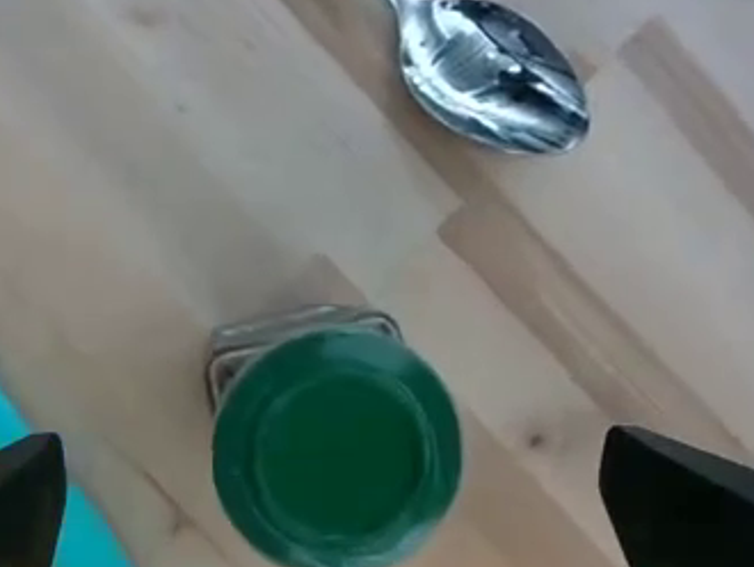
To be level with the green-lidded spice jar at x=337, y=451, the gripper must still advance 2.0cm.
